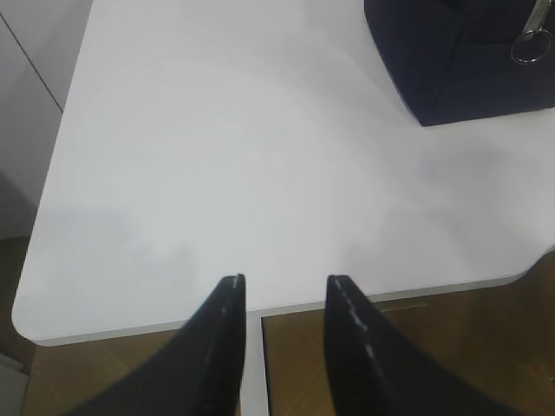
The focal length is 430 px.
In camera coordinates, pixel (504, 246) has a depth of 35.0 centimeters.
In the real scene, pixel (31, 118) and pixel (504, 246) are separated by 70.0 centimeters, point to point.
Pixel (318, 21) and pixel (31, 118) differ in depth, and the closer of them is pixel (318, 21).
